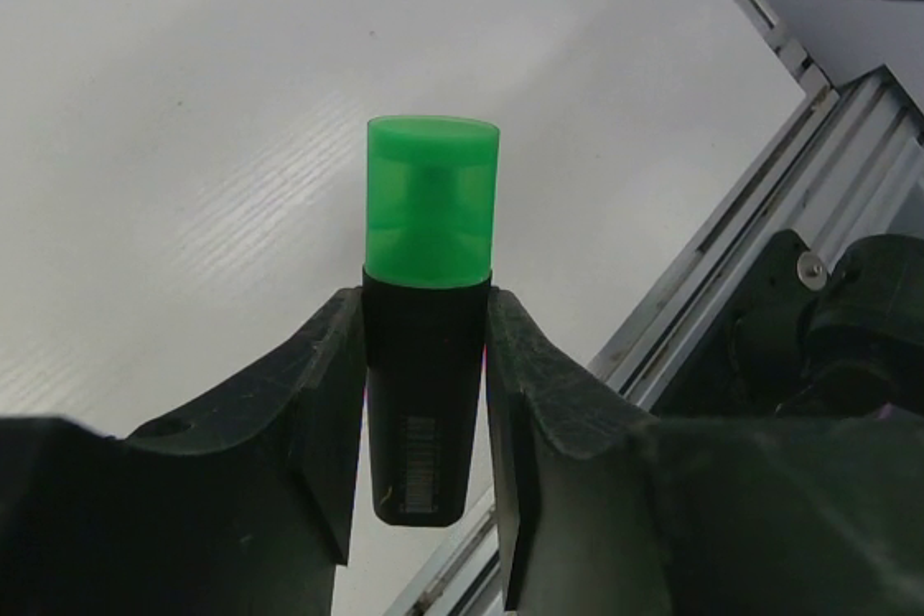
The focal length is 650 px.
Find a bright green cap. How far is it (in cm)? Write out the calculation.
Pixel: (432, 163)
Endpoints: (430, 287), (433, 117)
Span in the image = √((433 - 430)² + (287 - 117)²) = 170 px
Actual span ≈ 3.3 cm
Distance from the camera = focal length · actual span / span in the image = 650 · 3.3 / 170 = 12.6 cm
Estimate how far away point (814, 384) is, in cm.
35.5
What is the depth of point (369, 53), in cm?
38.5
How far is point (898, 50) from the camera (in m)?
0.541
